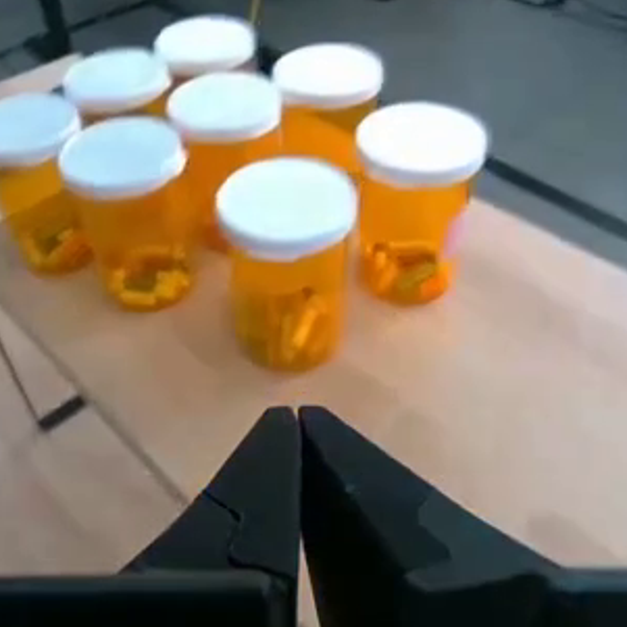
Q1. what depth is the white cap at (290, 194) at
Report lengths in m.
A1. It's 0.219 metres away.

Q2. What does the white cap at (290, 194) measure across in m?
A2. Around 0.044 metres, I'd say.

